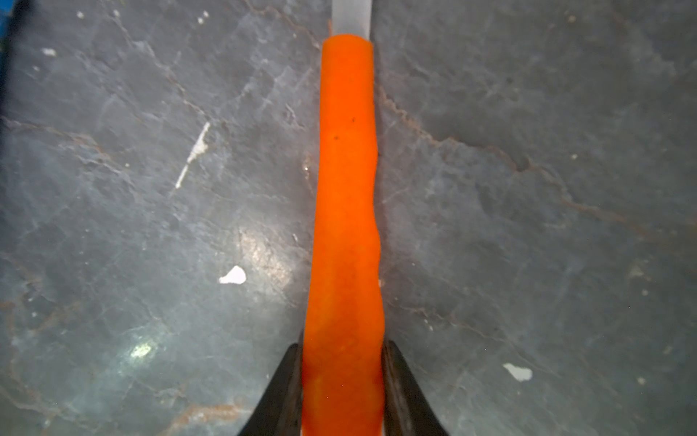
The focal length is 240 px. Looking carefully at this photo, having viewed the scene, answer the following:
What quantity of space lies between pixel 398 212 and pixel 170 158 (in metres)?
0.084

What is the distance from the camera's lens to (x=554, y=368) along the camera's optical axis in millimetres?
94

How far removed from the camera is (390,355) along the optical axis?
8.4 cm

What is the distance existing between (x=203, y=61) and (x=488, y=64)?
0.312 ft

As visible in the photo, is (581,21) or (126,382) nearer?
(581,21)

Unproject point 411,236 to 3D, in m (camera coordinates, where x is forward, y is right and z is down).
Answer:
(0.089, 0.025, 0.006)

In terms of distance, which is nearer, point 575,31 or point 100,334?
point 575,31

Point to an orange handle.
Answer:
(345, 189)

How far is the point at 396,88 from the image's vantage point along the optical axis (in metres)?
0.082

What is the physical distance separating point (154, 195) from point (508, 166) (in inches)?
5.02

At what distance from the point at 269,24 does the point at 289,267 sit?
7.8 cm

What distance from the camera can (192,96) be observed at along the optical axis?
0.279 ft

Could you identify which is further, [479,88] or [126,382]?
[126,382]

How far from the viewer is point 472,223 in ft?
0.287

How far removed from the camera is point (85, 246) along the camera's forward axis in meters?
0.095

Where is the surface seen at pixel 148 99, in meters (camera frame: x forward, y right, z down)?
(0.086, -0.068, -0.039)

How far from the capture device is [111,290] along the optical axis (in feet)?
0.319

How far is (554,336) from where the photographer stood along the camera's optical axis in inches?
3.63
